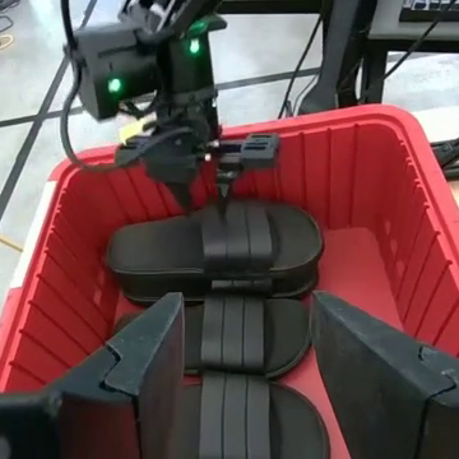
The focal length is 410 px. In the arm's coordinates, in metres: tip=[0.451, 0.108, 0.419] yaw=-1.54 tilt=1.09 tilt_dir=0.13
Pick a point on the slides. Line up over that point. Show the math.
Slides: at (237, 334)
Going straight down, the gripper lands: below the image
Error right in the image ≈ -0.046 m
Error up in the image ≈ 0.176 m
Image right, in the arm's axes = (cos(yaw), sin(yaw)) = (cos(-1.54), sin(-1.54)) = (0.031, -1.000)
Image up, in the arm's axes = (-sin(yaw), cos(yaw)) = (1.000, 0.031)
Move = error right × image right + error up × image up = -0.046 × (0.031, -1.000) + 0.176 × (1.000, 0.031) = (0.175, 0.051) m
Goal = tip + move = (0.451, 0.108) + (0.175, 0.051) = (0.626, 0.159) m
Distance to move = √(0.175² + 0.051²) = 0.182 m
Already lined up (within 0.02 m)? 0.182 ≥ 0.02, so no
